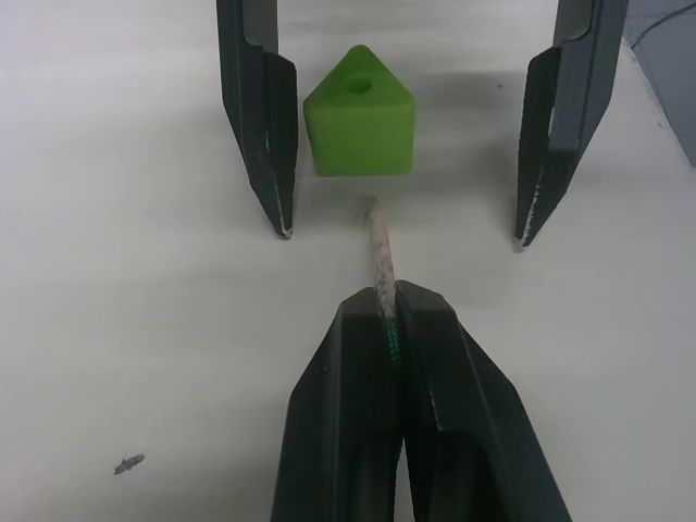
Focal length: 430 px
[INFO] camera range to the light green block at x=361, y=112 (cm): 11.9
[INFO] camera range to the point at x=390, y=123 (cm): 12.1
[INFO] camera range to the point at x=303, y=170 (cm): 13.8
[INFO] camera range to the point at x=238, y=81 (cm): 10.8
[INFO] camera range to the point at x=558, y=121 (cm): 10.1
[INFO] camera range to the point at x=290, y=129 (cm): 12.1
